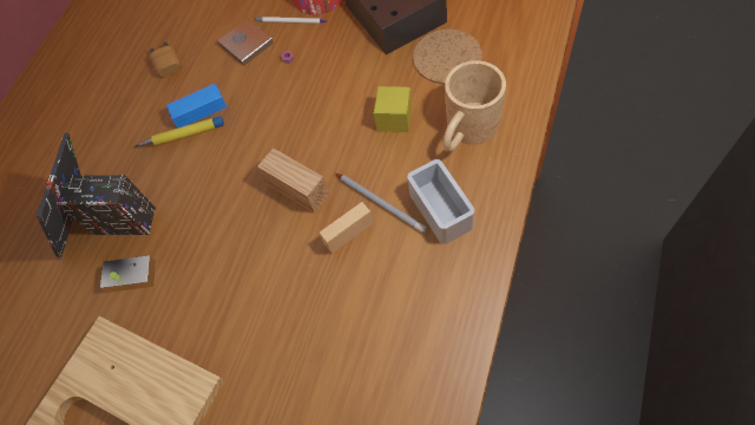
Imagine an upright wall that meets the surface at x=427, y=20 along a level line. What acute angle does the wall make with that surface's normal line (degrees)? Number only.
90
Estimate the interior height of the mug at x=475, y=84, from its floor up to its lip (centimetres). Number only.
7.7
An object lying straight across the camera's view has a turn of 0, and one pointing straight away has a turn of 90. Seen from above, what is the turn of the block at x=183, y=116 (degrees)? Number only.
26
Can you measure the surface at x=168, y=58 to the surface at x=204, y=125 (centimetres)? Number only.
13.9
